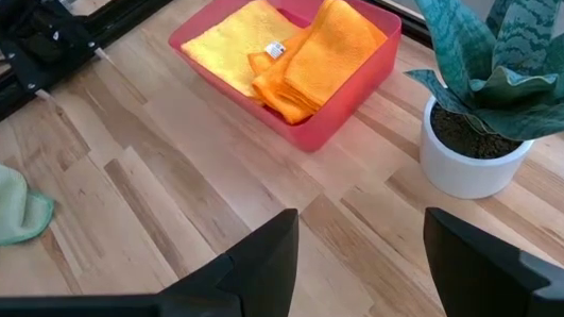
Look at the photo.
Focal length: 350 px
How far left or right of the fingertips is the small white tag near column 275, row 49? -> Left: 8.9 centimeters.
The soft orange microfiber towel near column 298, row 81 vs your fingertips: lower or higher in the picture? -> Higher.
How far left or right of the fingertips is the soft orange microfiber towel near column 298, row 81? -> Left: 5.4 centimeters.
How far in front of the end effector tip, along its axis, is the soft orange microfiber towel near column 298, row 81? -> 32.9 centimeters.
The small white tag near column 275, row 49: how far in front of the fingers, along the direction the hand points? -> 38.3 centimeters.
